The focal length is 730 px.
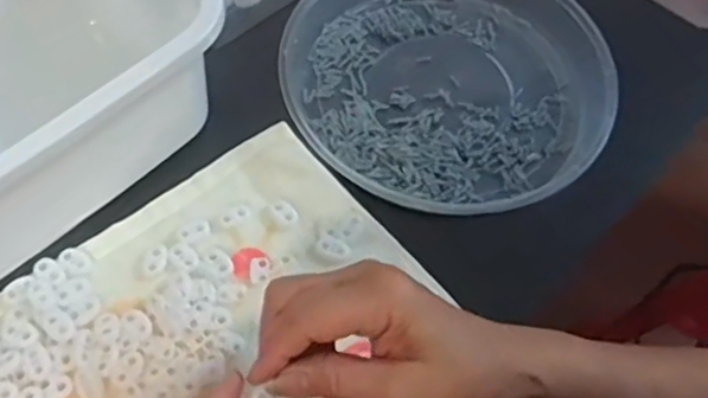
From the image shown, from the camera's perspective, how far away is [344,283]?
0.344 m

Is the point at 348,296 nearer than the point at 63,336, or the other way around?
the point at 348,296

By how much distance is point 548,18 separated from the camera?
1.838ft

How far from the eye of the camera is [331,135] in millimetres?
515

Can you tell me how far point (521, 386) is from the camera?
1.170 feet

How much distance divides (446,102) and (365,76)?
0.212 feet

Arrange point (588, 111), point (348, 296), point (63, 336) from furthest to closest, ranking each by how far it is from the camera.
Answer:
point (588, 111)
point (63, 336)
point (348, 296)

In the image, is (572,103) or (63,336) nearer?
(63,336)

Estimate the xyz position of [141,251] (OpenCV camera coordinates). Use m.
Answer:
(-0.137, 0.033, 0.466)

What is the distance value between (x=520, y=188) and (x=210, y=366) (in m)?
0.236

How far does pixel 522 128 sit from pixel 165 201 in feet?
0.855

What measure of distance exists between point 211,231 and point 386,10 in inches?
9.25

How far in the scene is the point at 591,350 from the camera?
40.2 centimetres

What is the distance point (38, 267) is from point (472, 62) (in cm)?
34.3

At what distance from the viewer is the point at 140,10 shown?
1.813ft

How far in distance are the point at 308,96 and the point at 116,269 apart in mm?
184

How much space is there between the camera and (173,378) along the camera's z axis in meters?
0.425

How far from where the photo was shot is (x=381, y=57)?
560 millimetres

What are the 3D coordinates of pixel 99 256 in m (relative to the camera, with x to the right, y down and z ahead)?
(-0.164, 0.035, 0.464)

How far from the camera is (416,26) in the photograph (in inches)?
22.60

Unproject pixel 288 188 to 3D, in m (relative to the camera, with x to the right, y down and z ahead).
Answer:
(-0.045, -0.008, 0.495)

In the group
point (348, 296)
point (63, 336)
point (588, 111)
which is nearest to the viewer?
point (348, 296)
